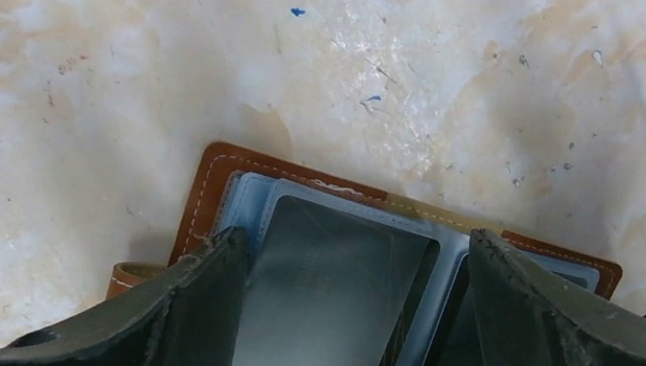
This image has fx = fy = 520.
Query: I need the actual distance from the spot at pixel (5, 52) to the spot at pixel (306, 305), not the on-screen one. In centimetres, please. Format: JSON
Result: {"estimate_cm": 10.8}
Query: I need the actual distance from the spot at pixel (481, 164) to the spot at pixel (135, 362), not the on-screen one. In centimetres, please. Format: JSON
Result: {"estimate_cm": 13.0}
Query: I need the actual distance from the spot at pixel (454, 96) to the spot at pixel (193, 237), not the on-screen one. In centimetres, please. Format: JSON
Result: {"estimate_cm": 9.3}
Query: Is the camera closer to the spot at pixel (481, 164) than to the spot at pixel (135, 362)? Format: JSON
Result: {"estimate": false}
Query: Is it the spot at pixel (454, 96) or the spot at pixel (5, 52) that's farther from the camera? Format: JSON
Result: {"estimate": "spot at pixel (454, 96)"}
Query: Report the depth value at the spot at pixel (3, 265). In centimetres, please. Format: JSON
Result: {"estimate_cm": 14.8}
